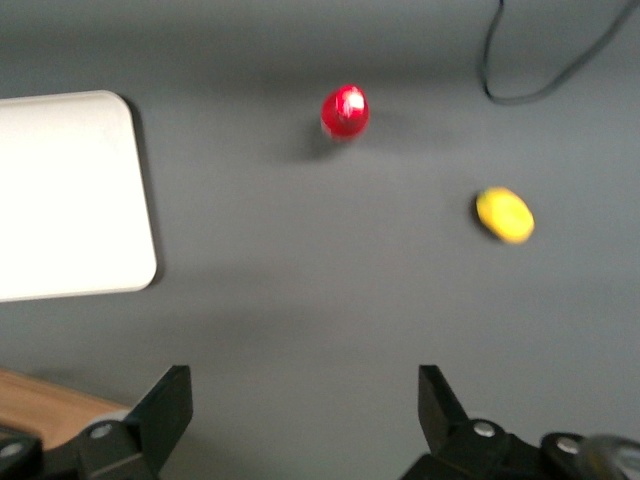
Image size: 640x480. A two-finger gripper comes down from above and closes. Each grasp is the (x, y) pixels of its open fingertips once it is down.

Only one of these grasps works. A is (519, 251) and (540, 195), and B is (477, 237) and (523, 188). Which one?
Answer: B

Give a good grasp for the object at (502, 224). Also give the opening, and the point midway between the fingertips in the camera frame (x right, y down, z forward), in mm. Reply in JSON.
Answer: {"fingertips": [[479, 231], [520, 194]], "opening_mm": 73, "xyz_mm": [236, -37, 517]}

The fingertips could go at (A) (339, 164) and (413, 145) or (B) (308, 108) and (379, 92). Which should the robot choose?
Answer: B

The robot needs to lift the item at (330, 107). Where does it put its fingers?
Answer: [[309, 130], [384, 97]]

